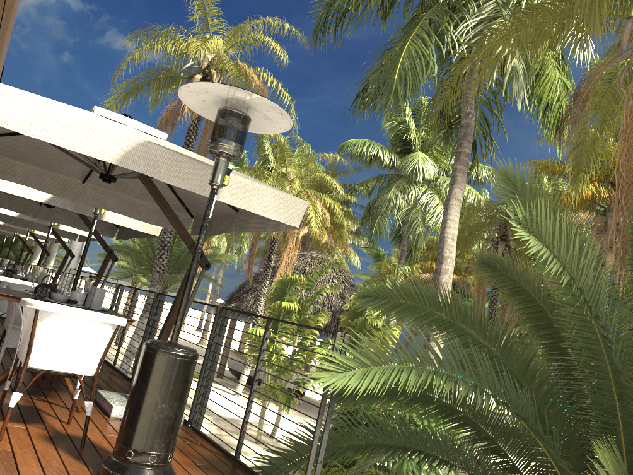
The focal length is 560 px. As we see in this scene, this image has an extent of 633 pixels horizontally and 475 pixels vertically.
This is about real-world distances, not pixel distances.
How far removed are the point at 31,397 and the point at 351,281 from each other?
1979 centimetres

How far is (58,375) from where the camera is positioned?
3735 mm

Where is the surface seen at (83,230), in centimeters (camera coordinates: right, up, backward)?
(-362, 11, -869)

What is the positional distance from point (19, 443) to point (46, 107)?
1.90 metres

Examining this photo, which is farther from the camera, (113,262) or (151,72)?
(151,72)

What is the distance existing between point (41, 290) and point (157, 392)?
1586mm

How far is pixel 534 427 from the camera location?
3.62 metres

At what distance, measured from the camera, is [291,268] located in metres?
21.0

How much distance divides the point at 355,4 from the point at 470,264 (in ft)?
31.4

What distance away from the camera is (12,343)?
4494 mm

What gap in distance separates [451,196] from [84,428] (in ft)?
31.0

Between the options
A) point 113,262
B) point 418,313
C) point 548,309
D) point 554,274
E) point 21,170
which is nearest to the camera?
point 554,274

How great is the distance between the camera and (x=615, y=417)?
4179 mm

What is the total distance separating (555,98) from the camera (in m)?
12.9

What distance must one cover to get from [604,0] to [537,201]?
2028 mm

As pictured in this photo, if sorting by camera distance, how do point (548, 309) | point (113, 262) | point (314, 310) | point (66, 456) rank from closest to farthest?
point (66, 456)
point (548, 309)
point (113, 262)
point (314, 310)

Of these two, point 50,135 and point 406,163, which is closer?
point 50,135

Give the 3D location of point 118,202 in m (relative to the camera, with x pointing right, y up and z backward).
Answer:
(-2.03, 0.36, -5.71)

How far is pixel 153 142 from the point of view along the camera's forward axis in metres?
3.54

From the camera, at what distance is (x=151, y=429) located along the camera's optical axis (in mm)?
2891

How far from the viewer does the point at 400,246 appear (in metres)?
31.6

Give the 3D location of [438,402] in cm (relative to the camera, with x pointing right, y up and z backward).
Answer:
(103, -139, -476)

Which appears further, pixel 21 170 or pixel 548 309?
pixel 21 170
